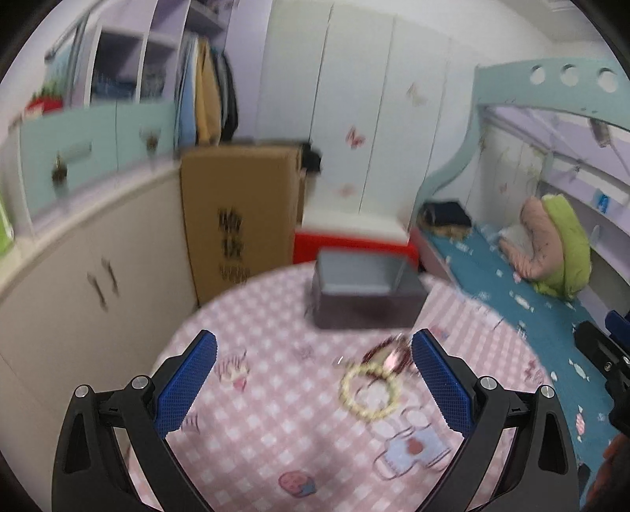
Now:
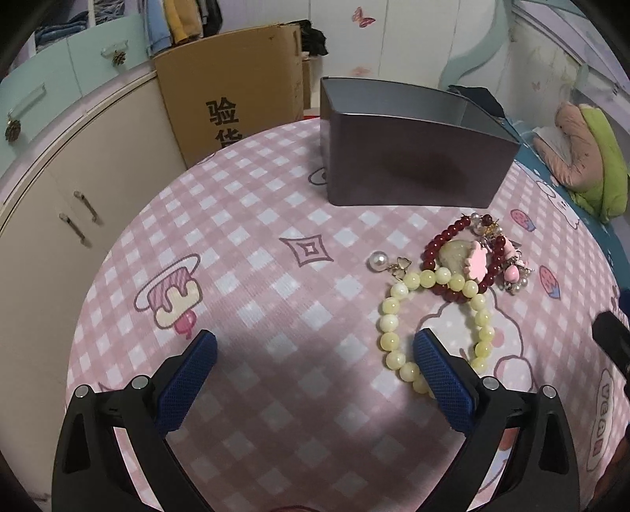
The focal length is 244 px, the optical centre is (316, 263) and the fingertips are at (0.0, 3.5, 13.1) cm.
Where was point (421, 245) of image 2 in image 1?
[364, 352]
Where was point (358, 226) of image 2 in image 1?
[331, 342]
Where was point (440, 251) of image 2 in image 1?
[373, 355]
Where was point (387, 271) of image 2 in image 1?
[343, 365]
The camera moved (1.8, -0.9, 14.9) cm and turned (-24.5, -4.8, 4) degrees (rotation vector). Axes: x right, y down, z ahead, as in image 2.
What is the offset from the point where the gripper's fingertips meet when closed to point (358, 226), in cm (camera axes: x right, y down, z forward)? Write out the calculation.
In image 1: (331, 342)
Lens distortion: small
Without the rotation = (331, 342) rotated by (24.5, 4.8, -4) degrees = (353, 233)
Shift in y = 233 − 226 = 7 px, too small to triangulate
Estimated depth ≈ 15.7 cm
Right of the camera ≈ 2.8 cm
Down from the camera ≈ -2.5 cm
Offset = (right, down, depth) − fingertips = (2.8, -2.5, 15.7) − (0.0, 3.5, 13.1) = (2.8, -6.0, 2.6) cm
Between the fingers? no
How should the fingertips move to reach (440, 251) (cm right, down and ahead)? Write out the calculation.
In image 1: (373, 355)
Lens distortion: too large to triangulate
Estimated depth ≈ 13.9 cm
Right of the camera ≈ 7.8 cm
Down from the camera ≈ -0.8 cm
Offset = (right, down, depth) − fingertips = (7.8, -0.8, 13.9) − (0.0, 3.5, 13.1) = (7.8, -4.3, 0.8) cm
Between the fingers? no
